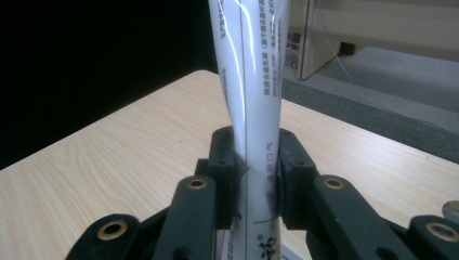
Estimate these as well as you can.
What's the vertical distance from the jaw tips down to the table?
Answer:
I'd estimate 187 mm.
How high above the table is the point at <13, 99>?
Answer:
It's 64 mm up.
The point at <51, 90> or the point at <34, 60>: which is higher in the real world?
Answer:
It's the point at <34, 60>.
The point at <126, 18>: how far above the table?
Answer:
Its height is 135 mm.
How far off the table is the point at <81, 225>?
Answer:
Its height is 0 mm.
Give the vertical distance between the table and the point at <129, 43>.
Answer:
Its height is 83 mm.
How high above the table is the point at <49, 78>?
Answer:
Its height is 77 mm.
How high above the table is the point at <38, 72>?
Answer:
Its height is 92 mm.
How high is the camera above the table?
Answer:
The camera is at 266 mm.
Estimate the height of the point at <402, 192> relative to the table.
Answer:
It's 0 mm up.
